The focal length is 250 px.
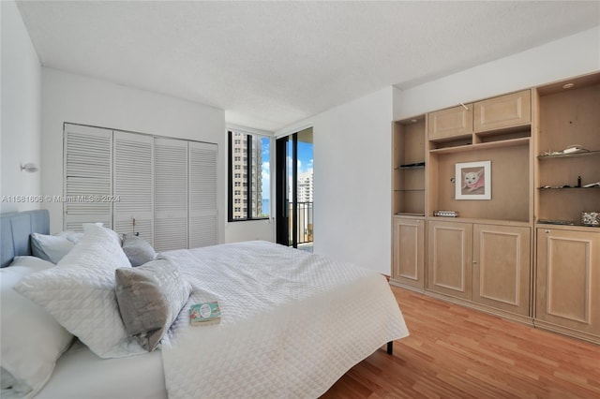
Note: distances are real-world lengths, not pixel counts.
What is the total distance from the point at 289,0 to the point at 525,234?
9.72 feet

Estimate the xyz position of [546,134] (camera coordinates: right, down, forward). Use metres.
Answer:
(2.51, -0.67, 2.54)

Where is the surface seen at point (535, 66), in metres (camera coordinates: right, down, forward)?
(2.49, -1.41, 2.63)

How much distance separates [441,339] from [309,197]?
4148 millimetres

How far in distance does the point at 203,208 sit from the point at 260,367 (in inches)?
133

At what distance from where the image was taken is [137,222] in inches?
138

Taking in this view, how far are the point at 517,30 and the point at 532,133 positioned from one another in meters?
0.97

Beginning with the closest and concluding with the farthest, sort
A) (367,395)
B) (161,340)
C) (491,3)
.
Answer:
(161,340)
(367,395)
(491,3)

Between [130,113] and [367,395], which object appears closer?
[367,395]

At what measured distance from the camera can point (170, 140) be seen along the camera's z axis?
3.79 meters

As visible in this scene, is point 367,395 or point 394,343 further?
point 394,343

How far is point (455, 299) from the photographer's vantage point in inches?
112

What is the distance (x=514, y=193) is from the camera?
2.75 metres

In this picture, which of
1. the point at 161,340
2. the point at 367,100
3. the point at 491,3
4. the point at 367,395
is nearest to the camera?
the point at 161,340

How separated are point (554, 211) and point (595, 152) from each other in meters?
0.63

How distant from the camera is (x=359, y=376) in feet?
5.57

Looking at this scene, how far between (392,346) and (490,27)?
2923mm

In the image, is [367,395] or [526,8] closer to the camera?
[367,395]

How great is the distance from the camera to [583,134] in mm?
2361

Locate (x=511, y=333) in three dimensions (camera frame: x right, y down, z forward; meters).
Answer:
(1.89, 1.21, 2.23)

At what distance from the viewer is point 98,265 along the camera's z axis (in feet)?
3.69

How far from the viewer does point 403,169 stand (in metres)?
3.65

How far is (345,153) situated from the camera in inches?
165
